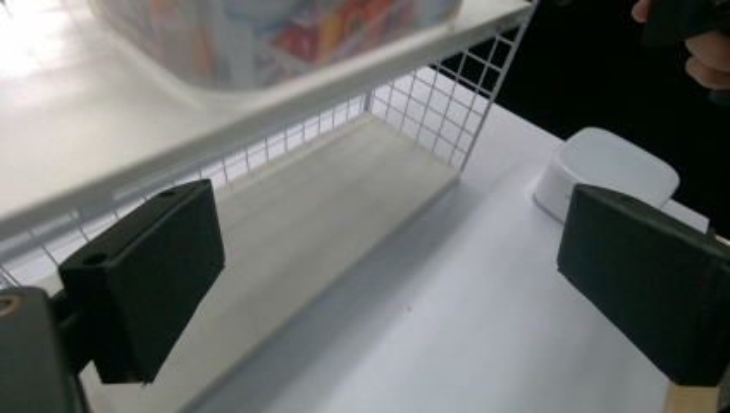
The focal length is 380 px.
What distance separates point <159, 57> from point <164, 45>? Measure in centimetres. 1.0 cm
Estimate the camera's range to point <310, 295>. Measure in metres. 0.307 m
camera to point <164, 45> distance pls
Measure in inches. 5.5 in
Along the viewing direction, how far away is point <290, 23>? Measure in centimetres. 14.1 cm
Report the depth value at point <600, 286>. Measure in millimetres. 81 mm
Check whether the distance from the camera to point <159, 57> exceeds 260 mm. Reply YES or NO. NO
